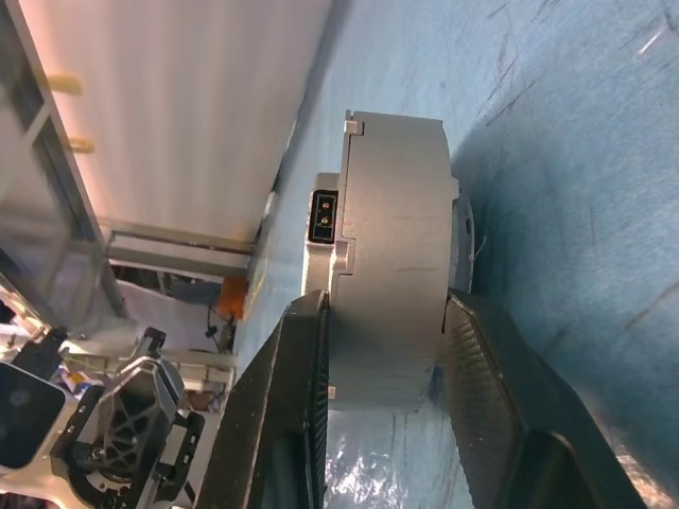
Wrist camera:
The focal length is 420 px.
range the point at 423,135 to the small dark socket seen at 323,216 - 3.3 centimetres
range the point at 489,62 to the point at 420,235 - 10.5 centimetres
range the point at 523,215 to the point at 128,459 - 22.5 centimetres
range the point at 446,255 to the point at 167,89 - 75.7 centimetres
